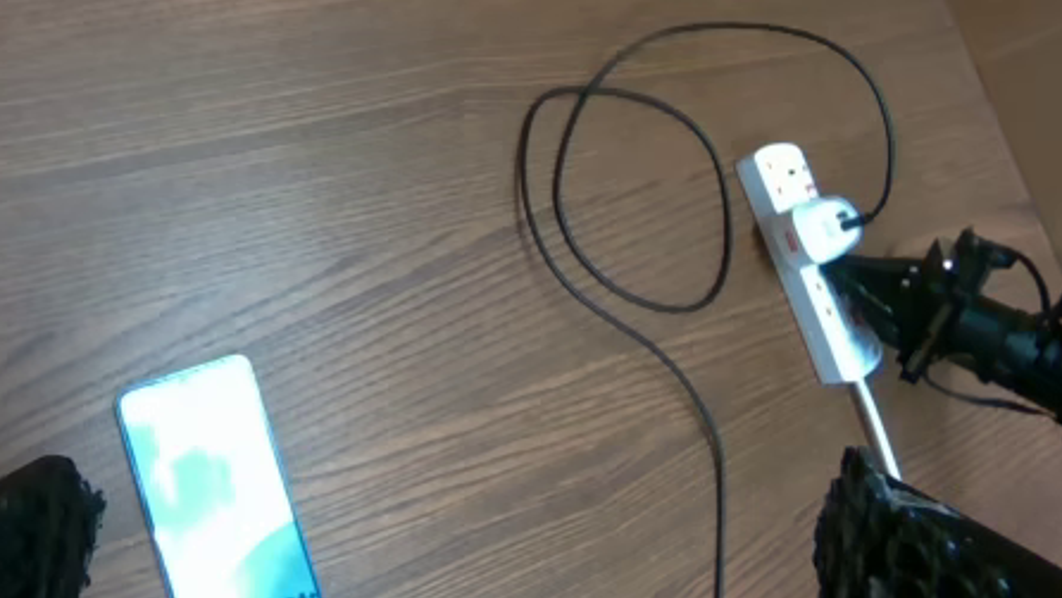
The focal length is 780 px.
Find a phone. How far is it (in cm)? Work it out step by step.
Position in the image: (234, 558)
Edge pixels: (152, 531), (286, 490)
Apparent size = √((286 - 152)² + (531 - 490)²) = 140 px
True size ≈ 7.4 cm
Depth = focal length × true size / apparent size = 780 × 7.4 / 140 = 41.2 cm
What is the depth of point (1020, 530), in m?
0.72
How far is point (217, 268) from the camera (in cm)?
47.7
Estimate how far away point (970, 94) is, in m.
0.87
